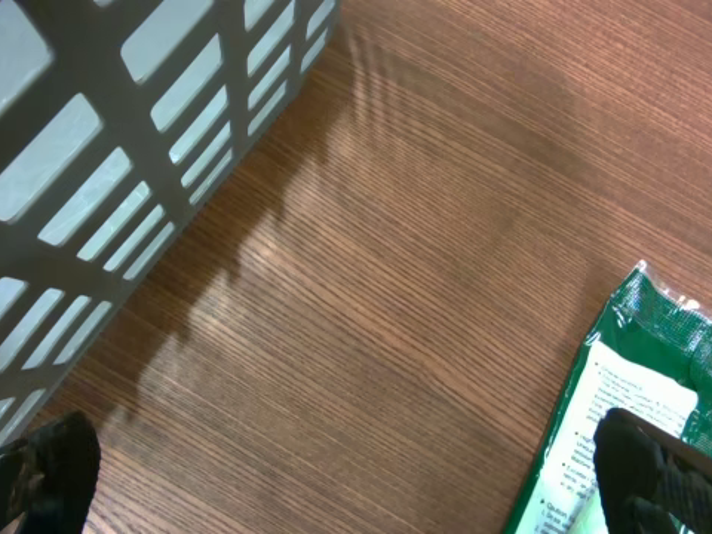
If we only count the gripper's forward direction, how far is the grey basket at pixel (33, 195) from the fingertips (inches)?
0.6
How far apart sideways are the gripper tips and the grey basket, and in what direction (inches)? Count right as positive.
-2.3
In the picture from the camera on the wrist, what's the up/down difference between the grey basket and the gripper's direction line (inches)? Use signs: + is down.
-1.8
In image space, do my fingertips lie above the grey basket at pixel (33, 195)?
no
